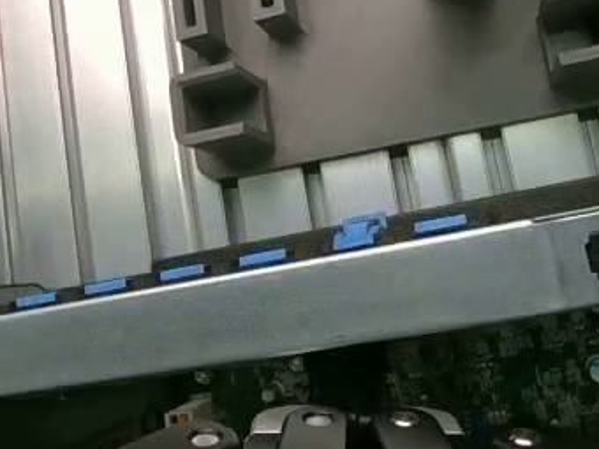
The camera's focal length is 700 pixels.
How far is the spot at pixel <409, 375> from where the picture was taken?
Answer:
About 27.8 cm.
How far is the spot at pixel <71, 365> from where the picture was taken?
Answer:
About 14.9 cm.
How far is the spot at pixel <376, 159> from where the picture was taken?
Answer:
About 30.2 cm.
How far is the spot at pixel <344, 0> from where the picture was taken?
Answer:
About 30.4 cm.
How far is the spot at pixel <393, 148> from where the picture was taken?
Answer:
About 30.0 cm.
